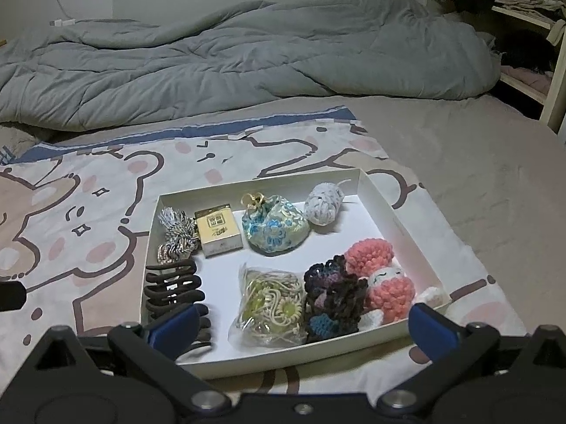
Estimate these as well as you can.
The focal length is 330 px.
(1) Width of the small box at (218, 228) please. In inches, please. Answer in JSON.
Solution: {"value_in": 2.1}
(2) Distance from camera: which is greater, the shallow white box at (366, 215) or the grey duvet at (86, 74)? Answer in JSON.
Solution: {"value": "grey duvet"}
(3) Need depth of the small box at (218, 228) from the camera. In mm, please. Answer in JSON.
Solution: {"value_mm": 422}
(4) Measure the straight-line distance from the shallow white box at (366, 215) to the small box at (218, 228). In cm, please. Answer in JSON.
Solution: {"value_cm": 22.2}
